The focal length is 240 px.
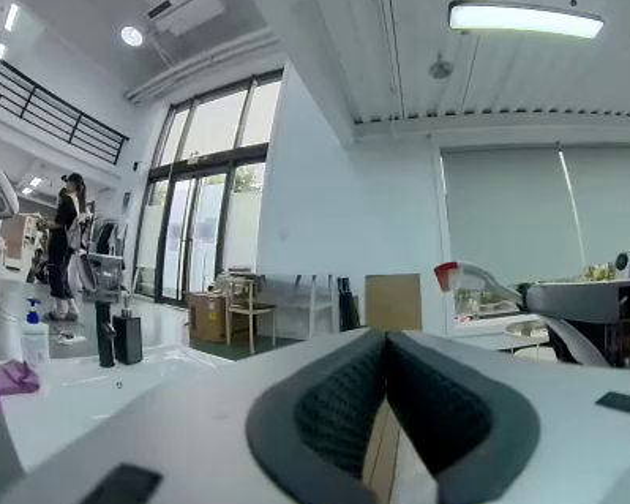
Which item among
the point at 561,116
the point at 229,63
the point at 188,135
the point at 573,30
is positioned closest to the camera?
the point at 573,30

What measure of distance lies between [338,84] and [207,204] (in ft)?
10.163

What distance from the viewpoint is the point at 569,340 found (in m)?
0.131

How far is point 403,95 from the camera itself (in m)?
2.042

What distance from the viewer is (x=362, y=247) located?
2.668 meters

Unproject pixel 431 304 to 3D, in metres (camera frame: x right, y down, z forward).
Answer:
(1.197, 0.596, 2.331)

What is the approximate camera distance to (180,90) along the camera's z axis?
15.088ft

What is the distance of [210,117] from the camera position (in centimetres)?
446.4

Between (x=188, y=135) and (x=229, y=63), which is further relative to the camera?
(x=188, y=135)

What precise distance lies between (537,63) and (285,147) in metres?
3.217

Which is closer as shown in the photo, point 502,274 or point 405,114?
point 502,274

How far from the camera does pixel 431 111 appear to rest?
2.222 metres

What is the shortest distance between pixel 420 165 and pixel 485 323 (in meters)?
1.973

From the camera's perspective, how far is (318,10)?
1.245 meters

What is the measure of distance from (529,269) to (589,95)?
7.527ft

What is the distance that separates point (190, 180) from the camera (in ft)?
14.372

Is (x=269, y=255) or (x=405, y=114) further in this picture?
(x=269, y=255)

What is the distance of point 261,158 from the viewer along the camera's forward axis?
12.159 ft

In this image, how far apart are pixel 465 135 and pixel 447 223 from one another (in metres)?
1.187

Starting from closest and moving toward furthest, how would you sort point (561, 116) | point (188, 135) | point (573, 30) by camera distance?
1. point (573, 30)
2. point (561, 116)
3. point (188, 135)

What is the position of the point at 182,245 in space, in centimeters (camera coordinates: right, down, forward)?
(-236.1, -4.8, 425.0)

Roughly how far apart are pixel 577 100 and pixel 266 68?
5.217 meters

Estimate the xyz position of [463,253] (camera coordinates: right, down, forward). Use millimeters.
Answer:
(1606, 70, 2293)
